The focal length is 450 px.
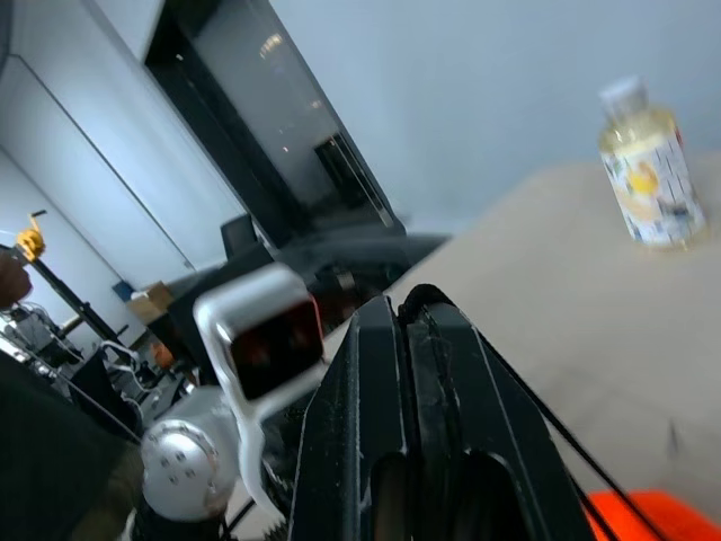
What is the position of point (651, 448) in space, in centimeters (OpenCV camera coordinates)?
(19.2, 11.5, 28.8)

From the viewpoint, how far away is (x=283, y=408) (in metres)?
0.20

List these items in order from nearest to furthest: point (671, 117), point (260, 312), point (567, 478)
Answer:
point (567, 478), point (260, 312), point (671, 117)

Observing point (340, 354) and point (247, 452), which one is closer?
point (340, 354)

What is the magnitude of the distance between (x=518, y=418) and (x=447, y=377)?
0.036ft

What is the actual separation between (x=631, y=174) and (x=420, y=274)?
362mm

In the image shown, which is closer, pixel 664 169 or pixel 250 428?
pixel 250 428

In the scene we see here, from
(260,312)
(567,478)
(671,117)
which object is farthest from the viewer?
(671,117)

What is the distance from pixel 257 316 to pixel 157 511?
6.79 inches

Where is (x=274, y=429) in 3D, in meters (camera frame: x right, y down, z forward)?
(-0.037, 0.070, 0.195)

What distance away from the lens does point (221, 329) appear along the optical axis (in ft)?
0.59

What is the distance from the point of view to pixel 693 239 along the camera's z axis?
1.329 ft

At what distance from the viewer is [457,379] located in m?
0.06

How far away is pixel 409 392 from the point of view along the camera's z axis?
0.07 metres

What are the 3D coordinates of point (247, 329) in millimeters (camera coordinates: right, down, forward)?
(-46, 24, 183)

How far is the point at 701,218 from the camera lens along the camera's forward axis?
15.70 inches

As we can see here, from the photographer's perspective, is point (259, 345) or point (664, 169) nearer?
point (259, 345)

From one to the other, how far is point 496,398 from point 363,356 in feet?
0.07

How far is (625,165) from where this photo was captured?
0.40m

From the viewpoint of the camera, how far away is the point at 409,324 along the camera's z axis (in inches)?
3.16

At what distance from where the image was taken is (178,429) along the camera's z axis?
26.3 centimetres

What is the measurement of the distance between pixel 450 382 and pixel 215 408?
0.802 feet

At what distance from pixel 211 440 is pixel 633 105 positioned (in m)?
0.43
